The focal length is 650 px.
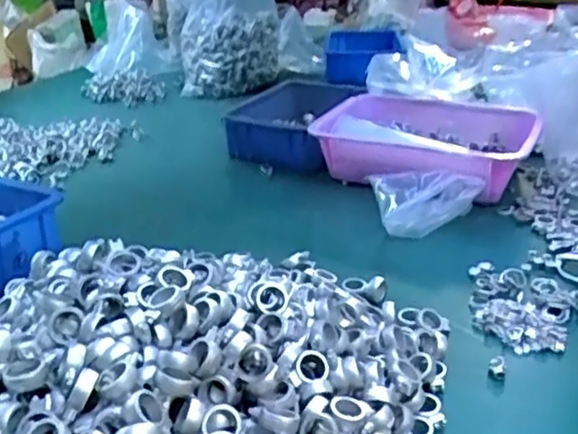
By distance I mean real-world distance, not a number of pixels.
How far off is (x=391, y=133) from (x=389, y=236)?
150 mm

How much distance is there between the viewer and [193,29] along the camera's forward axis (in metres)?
1.35

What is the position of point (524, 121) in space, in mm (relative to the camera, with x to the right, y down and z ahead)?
(324, -132, 875)

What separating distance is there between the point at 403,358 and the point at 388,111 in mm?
515

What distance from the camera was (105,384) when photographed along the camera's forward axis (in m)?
0.41

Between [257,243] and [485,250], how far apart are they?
281 millimetres

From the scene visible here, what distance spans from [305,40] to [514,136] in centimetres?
76.8

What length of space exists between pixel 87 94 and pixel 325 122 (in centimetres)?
65.0

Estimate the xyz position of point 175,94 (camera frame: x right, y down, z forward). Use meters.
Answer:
(-0.241, -0.261, 1.392)

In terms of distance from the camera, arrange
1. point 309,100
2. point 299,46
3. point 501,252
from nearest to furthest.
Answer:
point 501,252
point 309,100
point 299,46

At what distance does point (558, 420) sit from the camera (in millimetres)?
491

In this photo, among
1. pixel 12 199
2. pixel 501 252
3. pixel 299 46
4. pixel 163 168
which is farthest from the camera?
pixel 299 46

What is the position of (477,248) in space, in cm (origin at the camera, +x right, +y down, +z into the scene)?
(21.0, 3.5, 71.3)

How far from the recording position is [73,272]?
531 millimetres

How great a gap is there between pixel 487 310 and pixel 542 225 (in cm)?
17.8

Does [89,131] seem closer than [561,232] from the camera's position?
No

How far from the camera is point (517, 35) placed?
120.7cm

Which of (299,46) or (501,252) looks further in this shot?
(299,46)

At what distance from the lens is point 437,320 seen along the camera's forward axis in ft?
1.97

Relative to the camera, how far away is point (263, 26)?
1.37 meters

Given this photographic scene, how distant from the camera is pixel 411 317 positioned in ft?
2.00

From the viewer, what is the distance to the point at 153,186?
992mm

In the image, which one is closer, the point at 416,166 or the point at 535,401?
the point at 535,401
